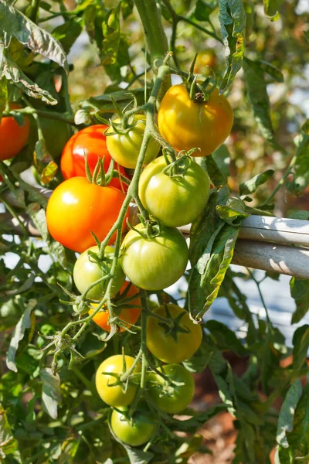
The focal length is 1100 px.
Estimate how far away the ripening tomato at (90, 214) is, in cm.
101.3
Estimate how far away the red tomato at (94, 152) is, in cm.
107.8
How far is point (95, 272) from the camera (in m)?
0.967
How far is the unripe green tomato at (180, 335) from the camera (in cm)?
107.1
